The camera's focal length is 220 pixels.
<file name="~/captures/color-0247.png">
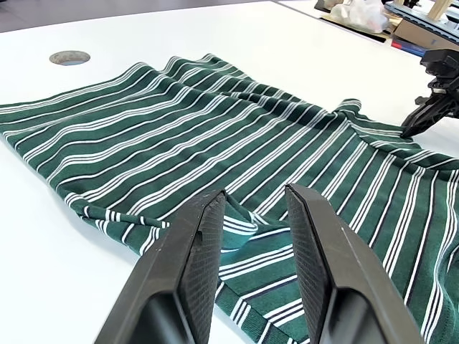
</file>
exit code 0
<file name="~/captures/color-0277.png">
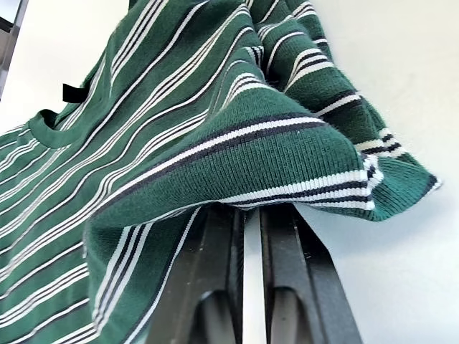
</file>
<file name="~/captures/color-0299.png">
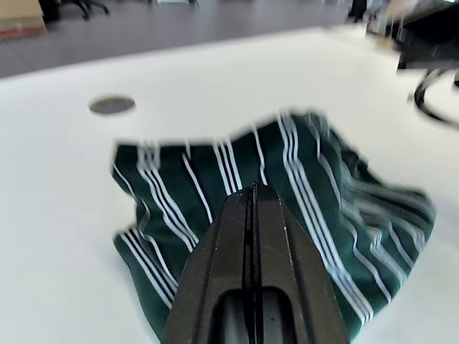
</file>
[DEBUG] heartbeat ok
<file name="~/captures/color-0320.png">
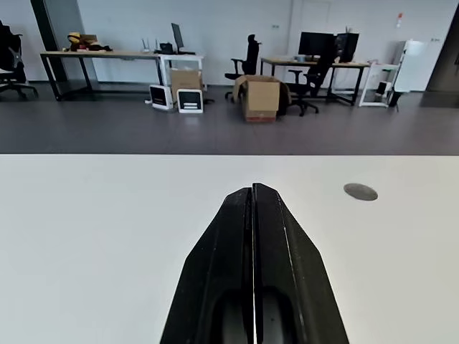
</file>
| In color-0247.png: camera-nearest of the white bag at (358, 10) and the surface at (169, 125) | the surface at (169, 125) |
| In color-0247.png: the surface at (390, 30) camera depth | 73.7 cm |
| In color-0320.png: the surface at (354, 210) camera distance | 34.3 cm |
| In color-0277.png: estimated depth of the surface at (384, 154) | 7.6 cm |
